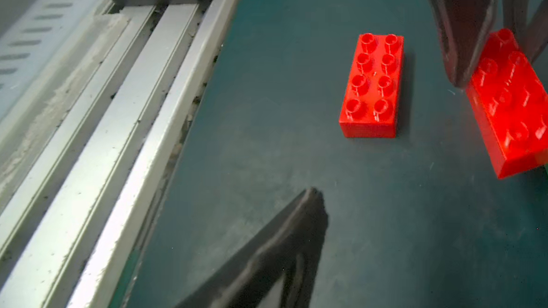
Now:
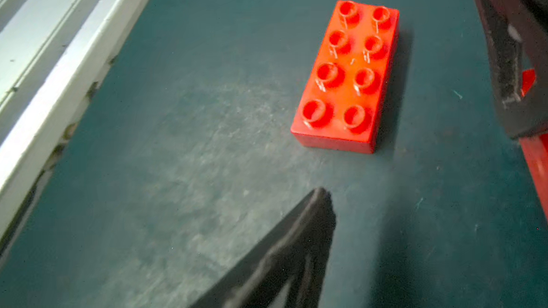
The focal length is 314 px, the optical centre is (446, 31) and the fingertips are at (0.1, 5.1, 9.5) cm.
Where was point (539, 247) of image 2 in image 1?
[518, 186]
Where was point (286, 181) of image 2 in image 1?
[337, 161]
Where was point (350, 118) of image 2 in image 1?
[378, 108]
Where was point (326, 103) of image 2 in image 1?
[361, 100]
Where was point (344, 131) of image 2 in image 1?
[375, 117]
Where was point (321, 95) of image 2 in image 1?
[356, 96]
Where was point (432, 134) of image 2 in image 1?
[435, 120]
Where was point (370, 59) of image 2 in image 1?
[387, 69]
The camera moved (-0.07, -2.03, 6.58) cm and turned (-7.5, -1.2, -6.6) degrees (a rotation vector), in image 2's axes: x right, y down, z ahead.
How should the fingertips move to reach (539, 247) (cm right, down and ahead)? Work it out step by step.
In image 1: (518, 186)
Lens distortion: small
Without the rotation = (518, 186) rotated by (7.5, 1.2, 6.6) degrees = (506, 145)
Shift in y = 145 - 247 = -102 px
Pixels from centre = 145 - 31 = 114 px
Depth = (focal length * move down - pixels from centre * move ahead) / shift = (314 * (-2.03) - 114 * 6.58) / (-102) = (-637.42 - 750.12) / (-102) = -1387.54 / (-102) = 13.6 cm
Right of the camera: about 4.0 cm
Down from the camera: about 8.8 cm
From the fingertips = (right, down, depth) - fingertips = (4.0, 8.8, 13.6) - (0.1, 5.1, 9.5) = (3.9, 3.7, 4.1) cm
If I closed now, would that point be between the fingertips? no
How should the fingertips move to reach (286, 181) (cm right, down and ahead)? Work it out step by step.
In image 1: (337, 161)
Lens distortion: small
Without the rotation = (337, 161) rotated by (7.5, 1.2, 6.6) degrees = (337, 102)
Shift in y = 102 - 181 = -79 px
Pixels from centre = 102 - 31 = 71 px
Depth = (focal length * move down - pixels from centre * move ahead) / shift = (314 * (-2.03) - 71 * 6.58) / (-79) = (-637.42 - 467.18) / (-79) = -1104.6 / (-79) = 14.0 cm
Right of the camera: about -7.2 cm
Down from the camera: about 6.3 cm
From the fingertips = (right, down, depth) - fingertips = (-7.2, 6.3, 14.0) - (0.1, 5.1, 9.5) = (-7.3, 1.2, 4.5) cm
If I closed now, would that point be between the fingertips? no
